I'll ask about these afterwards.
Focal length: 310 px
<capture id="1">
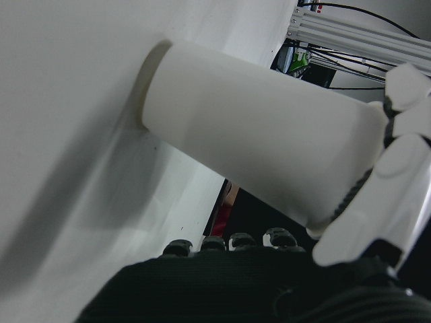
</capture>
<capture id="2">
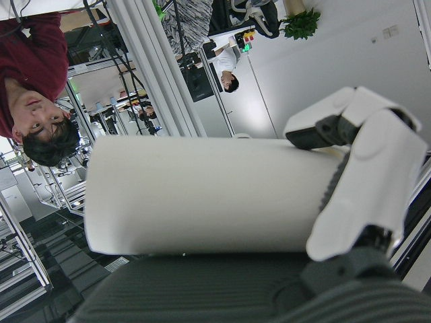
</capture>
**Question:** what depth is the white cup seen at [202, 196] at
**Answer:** It's 10.6 cm away.

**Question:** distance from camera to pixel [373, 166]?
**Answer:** 8.8 cm from the camera.

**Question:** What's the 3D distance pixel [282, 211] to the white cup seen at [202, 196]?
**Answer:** I'd say 2.7 cm.

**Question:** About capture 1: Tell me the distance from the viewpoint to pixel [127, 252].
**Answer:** Looks like 21.4 cm.

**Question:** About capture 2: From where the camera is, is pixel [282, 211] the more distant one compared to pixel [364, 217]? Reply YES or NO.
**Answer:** YES

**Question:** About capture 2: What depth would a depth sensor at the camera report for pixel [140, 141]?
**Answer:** 11.7 cm.

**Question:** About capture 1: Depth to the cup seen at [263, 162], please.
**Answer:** Depth: 12.7 cm.

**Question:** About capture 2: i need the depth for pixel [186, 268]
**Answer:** Roughly 10.7 cm.

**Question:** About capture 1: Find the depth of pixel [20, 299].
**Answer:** About 12.0 cm from the camera.

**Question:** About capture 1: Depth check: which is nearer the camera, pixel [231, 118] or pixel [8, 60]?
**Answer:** It looks like pixel [8, 60] is nearer.

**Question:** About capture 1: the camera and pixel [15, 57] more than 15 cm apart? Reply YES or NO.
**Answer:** NO

